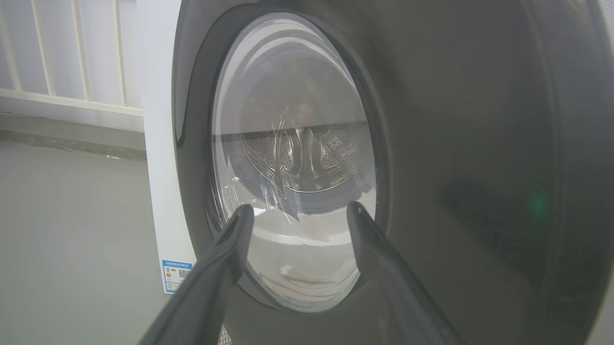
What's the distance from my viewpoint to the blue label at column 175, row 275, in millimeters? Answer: About 557mm
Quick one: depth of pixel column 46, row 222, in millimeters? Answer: About 754mm
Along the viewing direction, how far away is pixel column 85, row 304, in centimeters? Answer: About 54.2cm
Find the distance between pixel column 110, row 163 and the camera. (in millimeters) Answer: About 1184mm
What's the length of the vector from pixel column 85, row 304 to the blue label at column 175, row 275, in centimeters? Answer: About 23.8cm
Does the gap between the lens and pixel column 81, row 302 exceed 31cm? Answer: Yes
